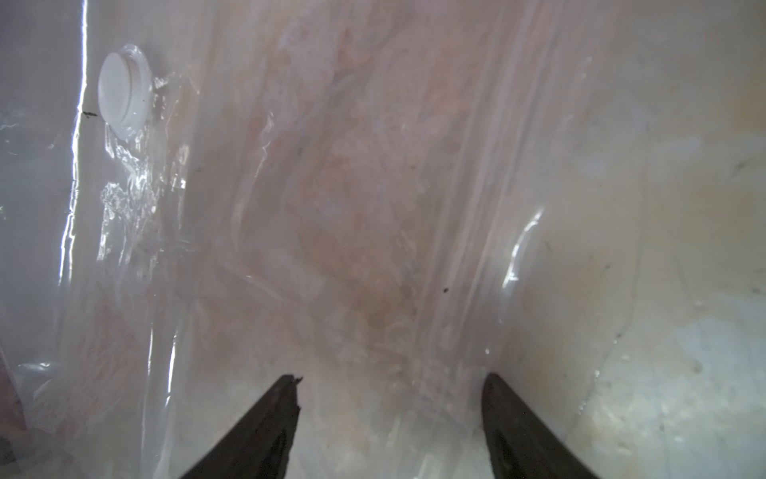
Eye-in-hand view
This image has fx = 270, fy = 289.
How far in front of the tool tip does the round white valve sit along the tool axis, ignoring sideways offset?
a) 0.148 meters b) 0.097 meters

a

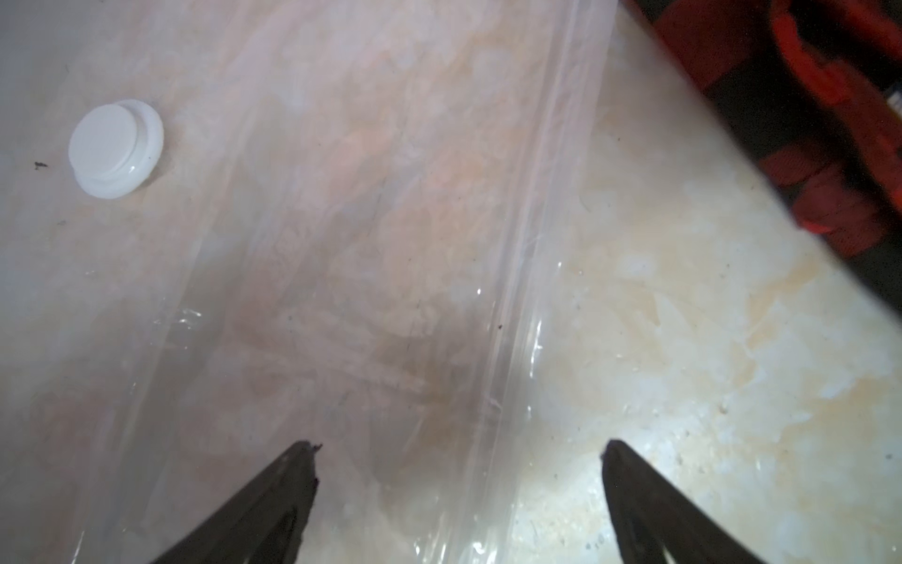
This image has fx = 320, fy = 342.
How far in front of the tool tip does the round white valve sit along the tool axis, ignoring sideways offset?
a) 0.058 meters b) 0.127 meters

b

